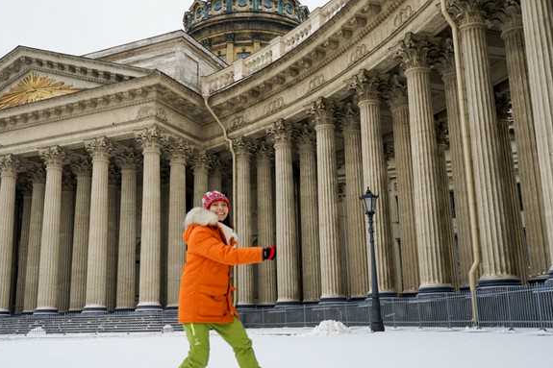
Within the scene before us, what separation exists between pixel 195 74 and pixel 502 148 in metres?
17.9

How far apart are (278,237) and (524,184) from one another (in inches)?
476

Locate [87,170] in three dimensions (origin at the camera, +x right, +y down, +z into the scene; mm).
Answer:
(-10675, -760, 32489)

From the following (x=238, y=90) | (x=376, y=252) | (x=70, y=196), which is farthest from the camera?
(x=70, y=196)

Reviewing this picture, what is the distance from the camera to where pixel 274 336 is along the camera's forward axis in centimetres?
1747

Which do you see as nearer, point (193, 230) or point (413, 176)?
point (193, 230)

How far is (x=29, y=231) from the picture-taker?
34.8 metres

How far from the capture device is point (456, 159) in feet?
64.9

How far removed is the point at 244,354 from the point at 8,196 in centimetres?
3027

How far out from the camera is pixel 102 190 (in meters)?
28.8

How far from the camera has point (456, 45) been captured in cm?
1724

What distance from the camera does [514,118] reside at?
58.5 ft

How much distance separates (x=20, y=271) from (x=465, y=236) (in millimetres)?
27212

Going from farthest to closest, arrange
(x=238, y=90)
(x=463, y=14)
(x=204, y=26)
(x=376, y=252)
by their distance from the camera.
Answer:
(x=204, y=26), (x=238, y=90), (x=376, y=252), (x=463, y=14)

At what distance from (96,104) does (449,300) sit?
20532 millimetres

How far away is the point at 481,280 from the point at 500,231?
1447 millimetres

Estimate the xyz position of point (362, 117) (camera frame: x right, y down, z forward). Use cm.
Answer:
(328, -255, 2233)

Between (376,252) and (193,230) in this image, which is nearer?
(193,230)

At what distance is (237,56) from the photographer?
5089 centimetres

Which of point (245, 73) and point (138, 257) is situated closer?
point (245, 73)

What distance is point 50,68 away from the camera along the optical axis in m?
31.4

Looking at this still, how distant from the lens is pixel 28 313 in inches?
1240

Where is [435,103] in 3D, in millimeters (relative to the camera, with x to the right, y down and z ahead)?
(7013, -3575, 25811)
